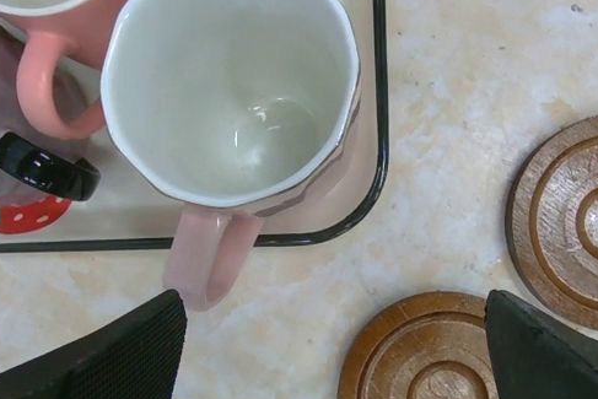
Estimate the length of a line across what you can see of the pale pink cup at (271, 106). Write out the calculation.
Real span ≈ 7.7 cm
Opposite edges: (128, 159), (358, 75)
Span in pixels = √((358 − 128)² + (159 − 75)²) = 245 px
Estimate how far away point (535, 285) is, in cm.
26.2
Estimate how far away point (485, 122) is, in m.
0.277
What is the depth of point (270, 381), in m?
0.277
